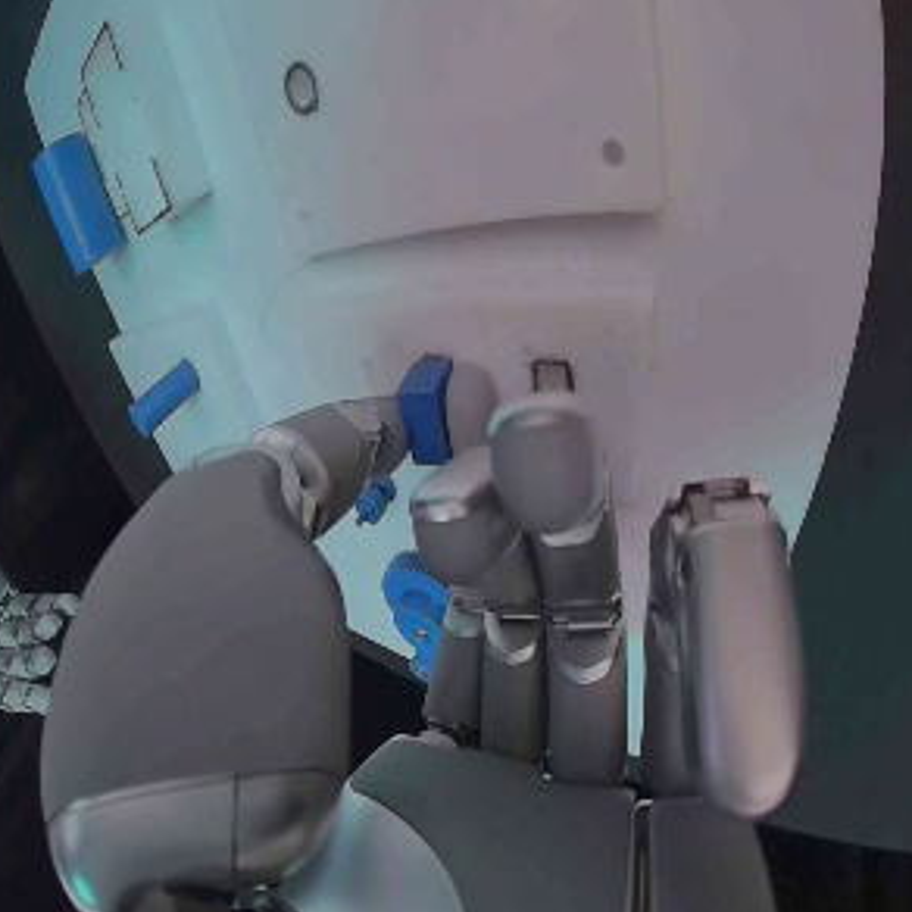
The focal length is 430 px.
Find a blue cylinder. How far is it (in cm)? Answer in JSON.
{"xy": [182, 385], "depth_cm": 19.1}
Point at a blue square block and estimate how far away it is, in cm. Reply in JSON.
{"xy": [67, 170], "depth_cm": 14.8}
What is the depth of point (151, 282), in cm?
19.7
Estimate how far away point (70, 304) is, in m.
0.289
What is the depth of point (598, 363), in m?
0.097
